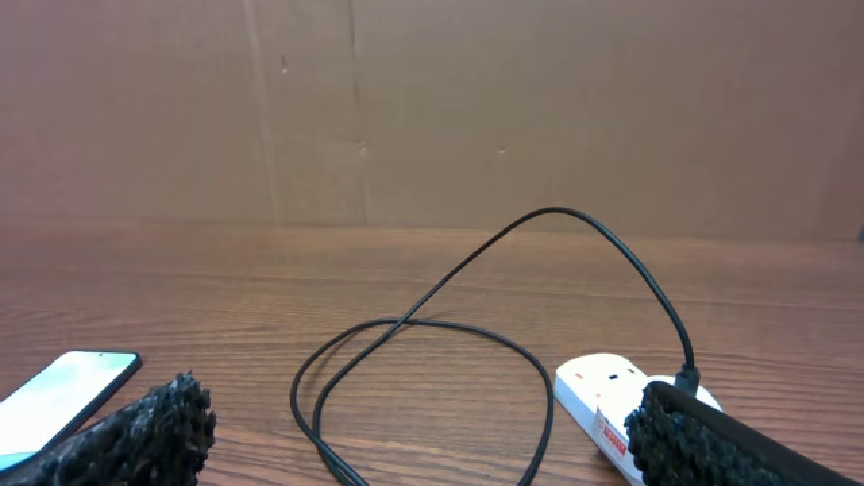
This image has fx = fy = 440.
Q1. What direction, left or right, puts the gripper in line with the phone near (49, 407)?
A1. I'd say left.

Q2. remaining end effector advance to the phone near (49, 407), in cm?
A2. Looks like 17.5 cm.

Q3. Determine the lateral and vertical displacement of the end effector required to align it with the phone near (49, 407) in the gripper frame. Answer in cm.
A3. Move the gripper 29.0 cm left and 18.2 cm down.

